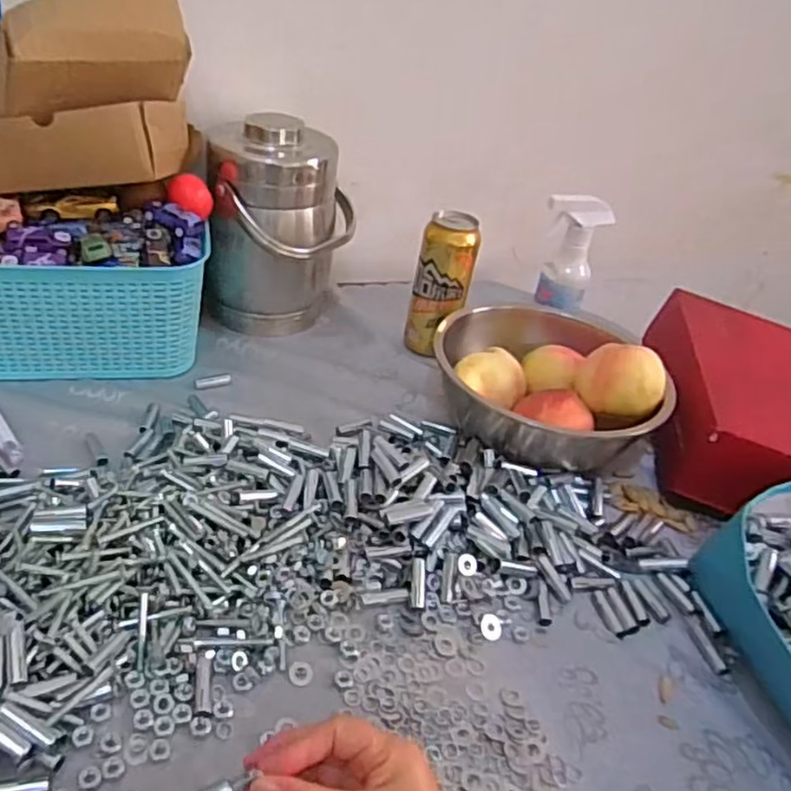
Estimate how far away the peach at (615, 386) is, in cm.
68.7
